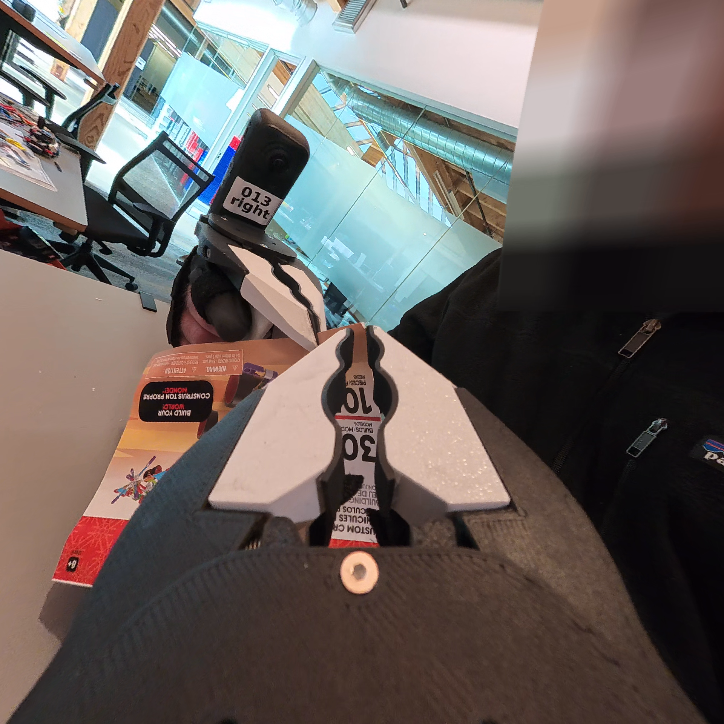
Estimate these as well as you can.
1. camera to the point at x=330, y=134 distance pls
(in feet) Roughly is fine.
12
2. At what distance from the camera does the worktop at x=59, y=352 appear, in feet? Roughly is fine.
1
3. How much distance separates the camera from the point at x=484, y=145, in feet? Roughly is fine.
9
